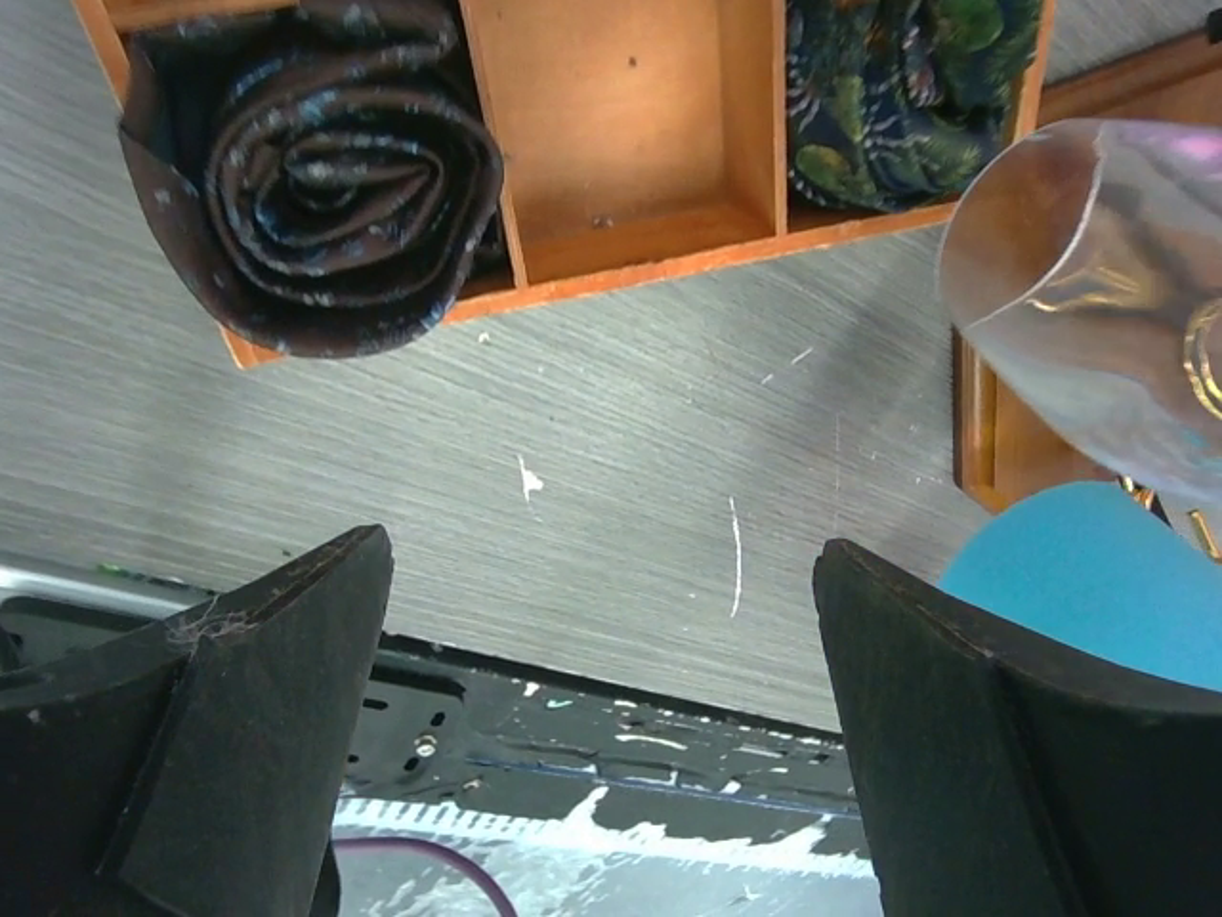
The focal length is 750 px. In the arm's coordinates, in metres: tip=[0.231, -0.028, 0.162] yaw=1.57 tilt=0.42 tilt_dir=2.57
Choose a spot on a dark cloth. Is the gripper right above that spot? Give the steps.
Dark cloth: at (316, 167)
Spot straight below the gripper: (506, 301)
Offset right in the image ≈ -0.053 m
Offset up in the image ≈ 0.058 m
Image right, in the arm's axes = (cos(yaw), sin(yaw)) = (cos(1.57), sin(1.57)) = (0.001, 1.000)
Image up, in the arm's axes = (-sin(yaw), cos(yaw)) = (-1.000, 0.001)
Move = offset right × image right + offset up × image up = -0.053 × (0.001, 1.000) + 0.058 × (-1.000, 0.001) = (-0.058, -0.053) m
New position = tip + move = (0.231, -0.028) + (-0.058, -0.053) = (0.173, -0.081) m
Distance to move = √((-0.058)² + (-0.053)²) = 0.079 m
Lined up (within 0.02 m)? 0.079 ≥ 0.02, so no
